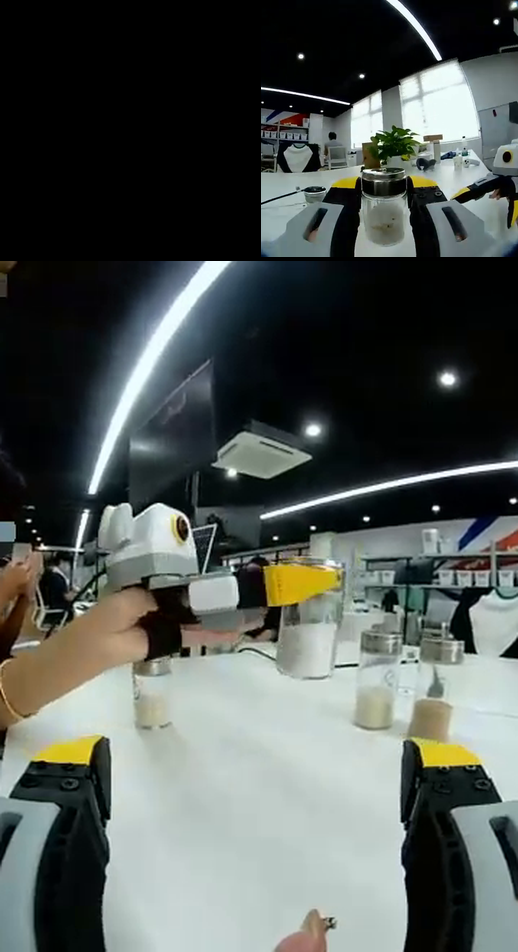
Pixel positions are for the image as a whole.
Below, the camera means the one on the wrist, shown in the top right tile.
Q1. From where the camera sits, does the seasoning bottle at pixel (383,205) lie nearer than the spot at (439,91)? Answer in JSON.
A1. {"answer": true}

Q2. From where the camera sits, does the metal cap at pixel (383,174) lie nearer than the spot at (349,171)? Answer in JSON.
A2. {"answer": true}

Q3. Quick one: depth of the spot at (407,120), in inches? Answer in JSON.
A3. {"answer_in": 106}

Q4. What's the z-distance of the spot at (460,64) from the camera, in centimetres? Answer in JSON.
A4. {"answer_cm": 182}

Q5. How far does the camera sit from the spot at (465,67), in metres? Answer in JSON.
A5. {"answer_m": 1.74}

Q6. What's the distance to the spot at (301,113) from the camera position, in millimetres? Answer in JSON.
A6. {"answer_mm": 3904}

